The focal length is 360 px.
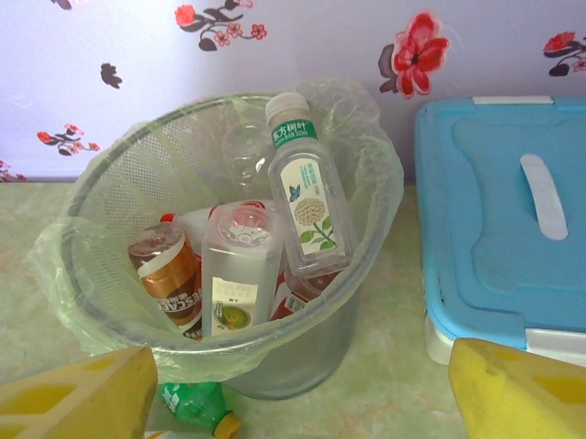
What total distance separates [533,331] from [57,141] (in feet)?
2.62

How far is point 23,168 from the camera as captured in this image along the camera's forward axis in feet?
2.47

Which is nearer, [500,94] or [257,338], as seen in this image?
[257,338]

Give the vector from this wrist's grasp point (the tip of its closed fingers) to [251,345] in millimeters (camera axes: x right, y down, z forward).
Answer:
(-28, 38, 118)

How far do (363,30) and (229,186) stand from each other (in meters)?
0.27

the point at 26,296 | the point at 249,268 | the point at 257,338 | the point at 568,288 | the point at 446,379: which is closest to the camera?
the point at 257,338

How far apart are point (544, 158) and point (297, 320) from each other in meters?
0.36

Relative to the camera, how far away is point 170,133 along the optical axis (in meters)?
0.36

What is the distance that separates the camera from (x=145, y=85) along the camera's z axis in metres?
0.56

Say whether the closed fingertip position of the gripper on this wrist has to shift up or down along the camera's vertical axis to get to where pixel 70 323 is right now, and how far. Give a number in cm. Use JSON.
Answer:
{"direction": "down", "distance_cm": 3.0}

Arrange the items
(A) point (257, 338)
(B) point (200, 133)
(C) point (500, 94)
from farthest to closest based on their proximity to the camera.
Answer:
1. (C) point (500, 94)
2. (B) point (200, 133)
3. (A) point (257, 338)

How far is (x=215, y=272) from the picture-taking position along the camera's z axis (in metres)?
0.26

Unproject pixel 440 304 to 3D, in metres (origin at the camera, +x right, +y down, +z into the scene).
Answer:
(0.128, 0.074, 0.312)

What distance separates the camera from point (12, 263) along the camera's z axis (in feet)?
2.08

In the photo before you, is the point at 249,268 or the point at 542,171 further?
the point at 542,171

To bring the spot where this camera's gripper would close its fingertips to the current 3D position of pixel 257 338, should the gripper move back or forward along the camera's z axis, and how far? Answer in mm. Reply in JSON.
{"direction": "forward", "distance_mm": 120}

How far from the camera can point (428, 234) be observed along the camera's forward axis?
1.180ft

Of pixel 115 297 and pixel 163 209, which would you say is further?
pixel 163 209

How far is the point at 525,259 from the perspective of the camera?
32.8 cm

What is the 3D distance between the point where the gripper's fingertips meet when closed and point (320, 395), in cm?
40.0

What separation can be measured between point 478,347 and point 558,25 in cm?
51.9

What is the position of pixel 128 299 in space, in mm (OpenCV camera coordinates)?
(-138, 66, 293)

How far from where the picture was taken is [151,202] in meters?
0.37

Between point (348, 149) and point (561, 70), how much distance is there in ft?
1.26

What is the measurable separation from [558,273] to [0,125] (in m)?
0.89

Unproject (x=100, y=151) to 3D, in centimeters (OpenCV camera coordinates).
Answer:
(-37.8, -13.4, 68.6)

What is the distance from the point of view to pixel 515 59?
46.7 centimetres
